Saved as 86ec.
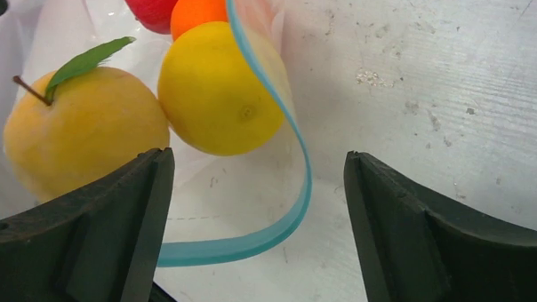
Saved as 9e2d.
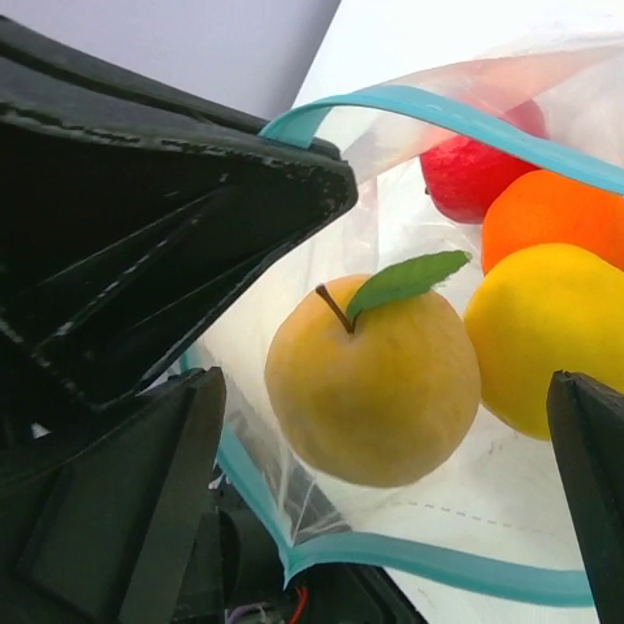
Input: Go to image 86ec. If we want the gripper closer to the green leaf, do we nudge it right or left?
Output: left
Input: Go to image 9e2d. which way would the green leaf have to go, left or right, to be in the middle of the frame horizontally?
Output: left
